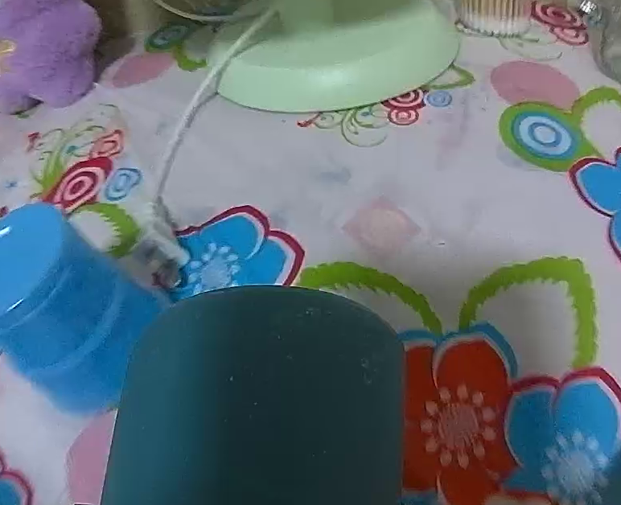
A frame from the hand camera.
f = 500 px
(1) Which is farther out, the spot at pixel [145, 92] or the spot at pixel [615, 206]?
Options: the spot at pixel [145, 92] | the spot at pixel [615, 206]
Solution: the spot at pixel [145, 92]
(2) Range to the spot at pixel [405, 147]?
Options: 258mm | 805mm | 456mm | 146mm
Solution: 258mm
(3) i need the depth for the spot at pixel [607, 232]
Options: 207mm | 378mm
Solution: 207mm
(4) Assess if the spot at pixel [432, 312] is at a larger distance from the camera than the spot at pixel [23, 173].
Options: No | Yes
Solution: No
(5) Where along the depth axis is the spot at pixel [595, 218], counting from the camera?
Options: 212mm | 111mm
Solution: 212mm
